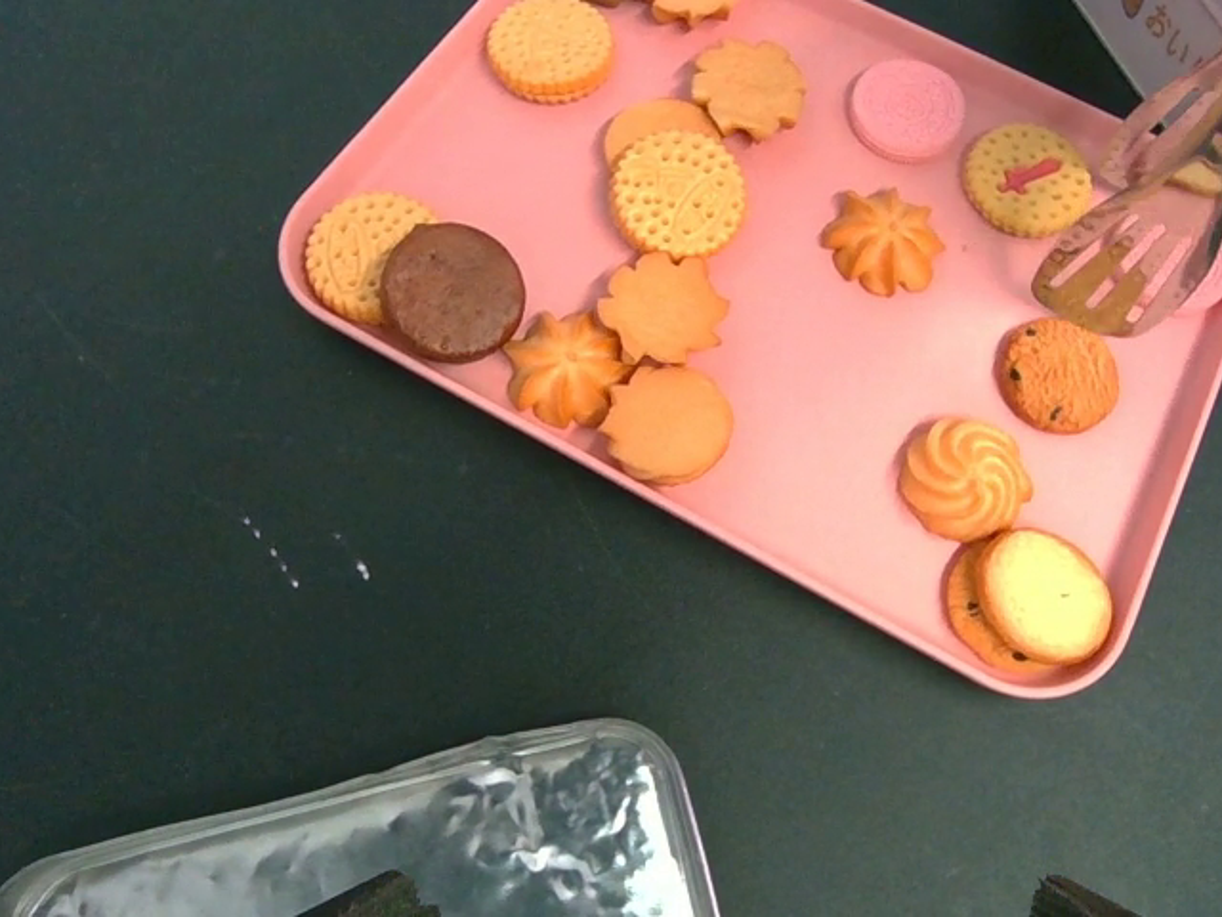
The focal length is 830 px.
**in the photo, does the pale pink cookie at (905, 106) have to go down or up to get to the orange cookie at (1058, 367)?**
Down

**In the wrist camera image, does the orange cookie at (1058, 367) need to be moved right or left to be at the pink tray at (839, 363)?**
Left

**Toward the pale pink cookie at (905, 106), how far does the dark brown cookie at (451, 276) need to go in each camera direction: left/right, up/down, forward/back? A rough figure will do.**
16 cm to the right; 8 cm up; 6 cm forward

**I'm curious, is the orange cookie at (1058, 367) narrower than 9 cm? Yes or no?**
Yes

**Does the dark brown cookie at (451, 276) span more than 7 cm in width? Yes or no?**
No

